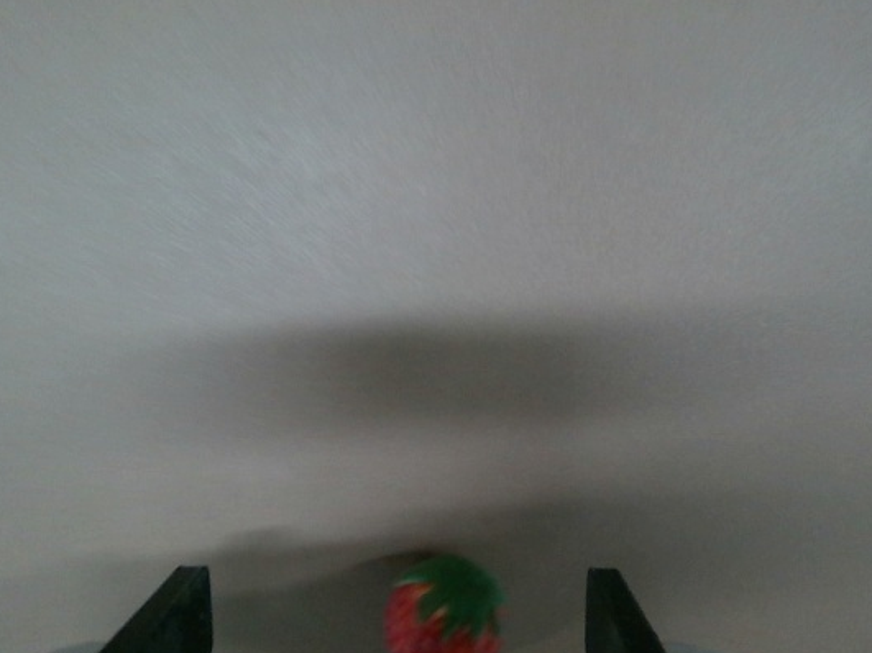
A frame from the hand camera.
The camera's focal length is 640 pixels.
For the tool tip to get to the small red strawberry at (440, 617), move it 10 millimeters to the right, 5 millimeters down and 8 millimeters back.
